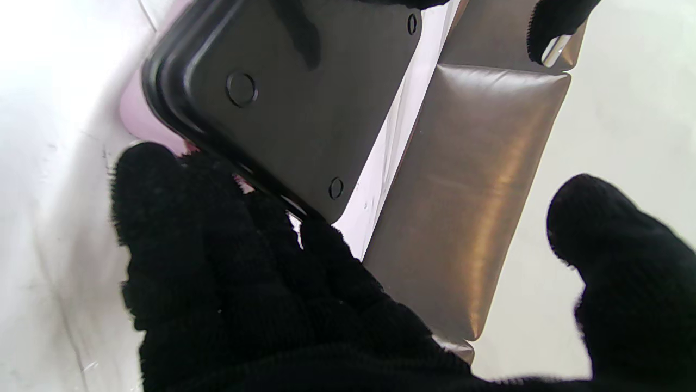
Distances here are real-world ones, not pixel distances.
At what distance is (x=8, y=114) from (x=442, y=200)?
1.357 feet

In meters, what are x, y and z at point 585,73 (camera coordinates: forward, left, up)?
(0.392, -0.319, 0.165)

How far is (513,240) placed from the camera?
36.9 cm

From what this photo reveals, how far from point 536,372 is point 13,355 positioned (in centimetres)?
42.2

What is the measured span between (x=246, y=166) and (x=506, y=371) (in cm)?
37.6

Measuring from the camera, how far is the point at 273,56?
96 millimetres

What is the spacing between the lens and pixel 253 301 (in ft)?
0.21

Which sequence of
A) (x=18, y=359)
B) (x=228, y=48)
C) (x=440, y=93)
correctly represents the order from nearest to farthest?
(x=228, y=48) → (x=18, y=359) → (x=440, y=93)

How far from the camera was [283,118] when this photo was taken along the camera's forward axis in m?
0.10

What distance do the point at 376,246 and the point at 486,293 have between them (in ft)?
0.53

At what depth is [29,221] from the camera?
0.13 meters

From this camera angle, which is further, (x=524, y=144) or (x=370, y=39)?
(x=524, y=144)

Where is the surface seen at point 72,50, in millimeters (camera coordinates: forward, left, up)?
(127, 119, 64)

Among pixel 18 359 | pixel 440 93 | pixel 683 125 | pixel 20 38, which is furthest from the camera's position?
pixel 440 93

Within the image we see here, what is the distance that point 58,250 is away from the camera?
140 mm

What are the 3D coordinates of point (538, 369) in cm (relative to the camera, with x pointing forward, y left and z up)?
(31.8, -20.7, -18.7)

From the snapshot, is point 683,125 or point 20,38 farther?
point 683,125

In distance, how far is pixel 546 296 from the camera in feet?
1.10

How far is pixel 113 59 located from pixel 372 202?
1.094 feet

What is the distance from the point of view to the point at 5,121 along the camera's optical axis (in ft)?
0.38

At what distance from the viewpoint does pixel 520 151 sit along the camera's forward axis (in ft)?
1.30

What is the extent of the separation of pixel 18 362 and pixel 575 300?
0.45 meters
